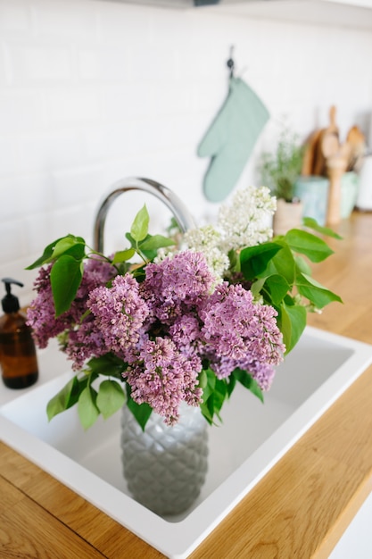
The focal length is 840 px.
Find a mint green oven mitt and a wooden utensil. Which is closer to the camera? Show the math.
Mint green oven mitt: pixel (231, 139), depth ≈ 210.0 cm
Wooden utensil: pixel (334, 187), depth ≈ 233.6 cm
Comparison: 210.0 < 233.6
Closer to the camera: mint green oven mitt
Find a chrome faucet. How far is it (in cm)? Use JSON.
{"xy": [144, 187], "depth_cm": 147.1}
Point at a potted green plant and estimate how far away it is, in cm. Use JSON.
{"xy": [284, 179], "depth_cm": 224.0}
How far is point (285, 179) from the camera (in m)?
2.24
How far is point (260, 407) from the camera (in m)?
1.67
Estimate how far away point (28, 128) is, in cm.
164.7
